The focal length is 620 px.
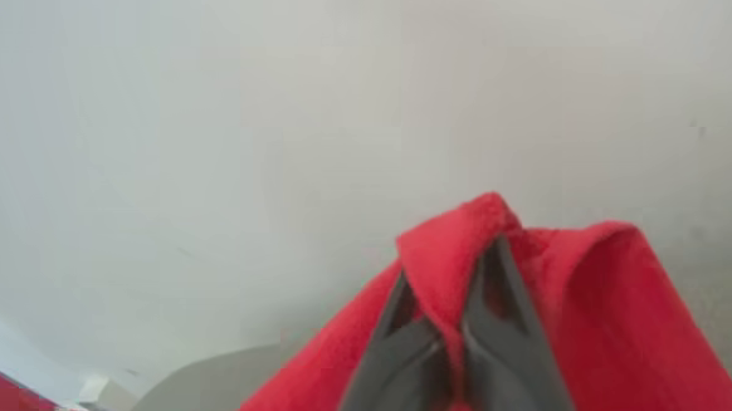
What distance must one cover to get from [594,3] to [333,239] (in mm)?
311

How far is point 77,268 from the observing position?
72.4cm

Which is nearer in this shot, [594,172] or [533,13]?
[533,13]

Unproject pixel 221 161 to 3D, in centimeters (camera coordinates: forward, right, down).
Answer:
(53.6, -11.6, -3.6)

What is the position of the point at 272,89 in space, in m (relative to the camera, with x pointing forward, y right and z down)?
(0.465, -0.067, -0.084)

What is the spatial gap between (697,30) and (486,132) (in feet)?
0.513

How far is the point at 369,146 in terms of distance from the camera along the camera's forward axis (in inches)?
18.69

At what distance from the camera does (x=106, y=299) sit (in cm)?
75.4

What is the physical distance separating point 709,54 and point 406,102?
0.662 ft

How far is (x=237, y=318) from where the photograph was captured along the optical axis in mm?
704

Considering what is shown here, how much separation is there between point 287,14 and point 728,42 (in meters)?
0.279

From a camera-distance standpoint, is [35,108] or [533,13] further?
[35,108]

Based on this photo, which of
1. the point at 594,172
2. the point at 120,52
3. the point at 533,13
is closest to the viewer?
the point at 533,13

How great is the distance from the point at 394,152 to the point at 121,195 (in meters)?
0.279

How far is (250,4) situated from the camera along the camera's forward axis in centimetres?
42.1

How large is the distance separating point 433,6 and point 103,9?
241mm

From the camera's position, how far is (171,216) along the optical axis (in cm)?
60.9

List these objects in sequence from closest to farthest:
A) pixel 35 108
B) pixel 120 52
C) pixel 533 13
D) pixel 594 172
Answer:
pixel 533 13
pixel 594 172
pixel 120 52
pixel 35 108

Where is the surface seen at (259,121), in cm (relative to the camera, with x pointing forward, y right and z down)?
(49.1, -7.9, -6.4)

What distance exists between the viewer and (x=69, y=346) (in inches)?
34.08

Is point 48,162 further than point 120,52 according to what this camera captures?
Yes

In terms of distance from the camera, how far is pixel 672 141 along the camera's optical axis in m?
0.388

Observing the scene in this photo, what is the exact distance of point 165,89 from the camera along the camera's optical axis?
49.9 cm
